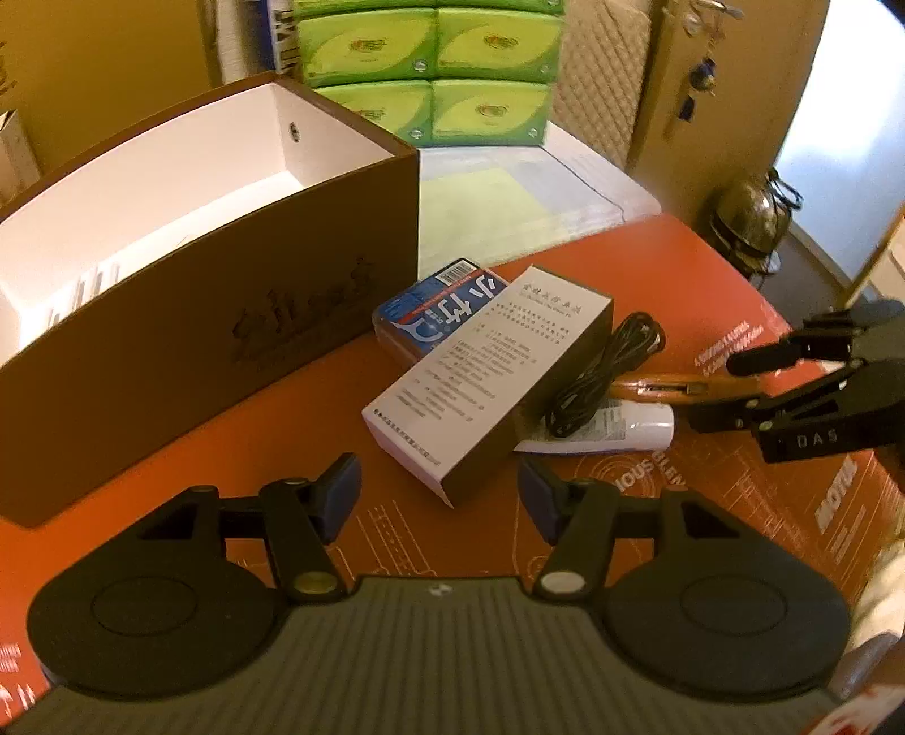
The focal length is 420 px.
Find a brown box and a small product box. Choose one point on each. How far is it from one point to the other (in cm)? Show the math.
Brown box: at (208, 251), depth ~ 15.8 cm
Small product box: at (444, 419), depth ~ 19.2 cm
Difference across the image ~ 12.5 cm
Depth difference = 19.2 - 15.8 = 3.4 cm
Total distance = sqrt(difference across the image**2 + depth difference**2) = sqrt(12.5**2 + 3.4**2) = 13.0 cm
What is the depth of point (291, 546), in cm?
7.0
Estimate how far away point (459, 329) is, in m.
0.229
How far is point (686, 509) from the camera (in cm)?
7.9
